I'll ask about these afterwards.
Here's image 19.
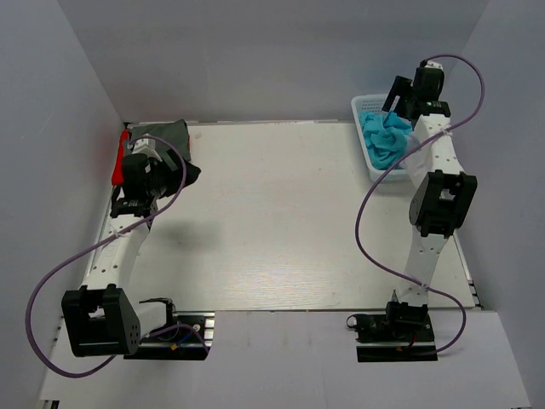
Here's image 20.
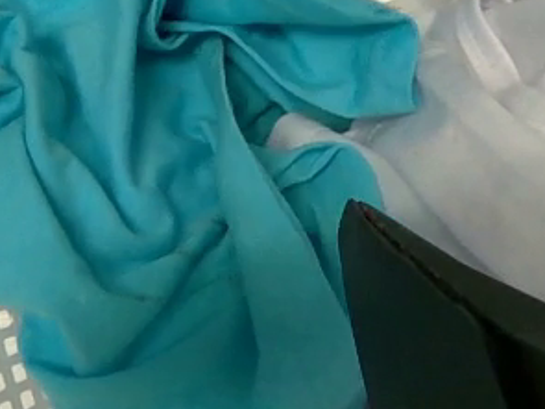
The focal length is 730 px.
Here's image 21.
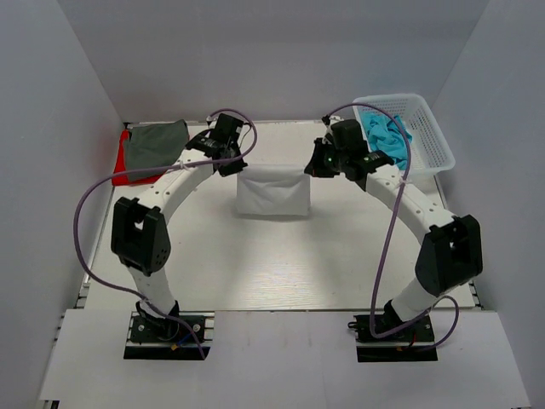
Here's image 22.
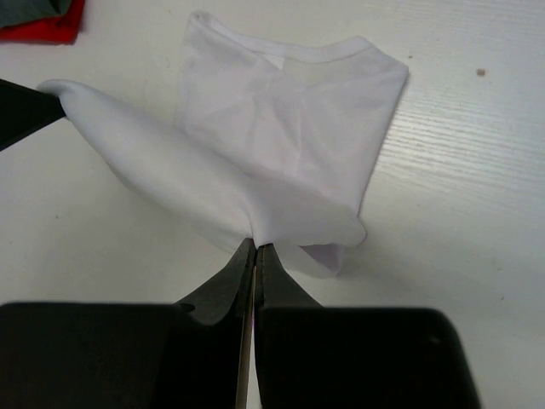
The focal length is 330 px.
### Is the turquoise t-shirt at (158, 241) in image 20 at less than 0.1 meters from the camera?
no

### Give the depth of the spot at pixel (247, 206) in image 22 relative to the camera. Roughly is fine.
0.17 meters

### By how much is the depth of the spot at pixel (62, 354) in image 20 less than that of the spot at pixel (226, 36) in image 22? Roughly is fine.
0.11 meters

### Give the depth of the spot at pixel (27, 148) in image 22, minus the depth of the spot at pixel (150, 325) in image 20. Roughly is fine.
0.25 meters

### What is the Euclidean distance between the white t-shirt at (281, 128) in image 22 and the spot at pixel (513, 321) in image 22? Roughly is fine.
0.26 meters

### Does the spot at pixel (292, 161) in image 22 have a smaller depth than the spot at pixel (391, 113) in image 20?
no

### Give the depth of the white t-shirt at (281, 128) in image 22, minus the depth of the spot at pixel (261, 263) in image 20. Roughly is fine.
0.09 meters

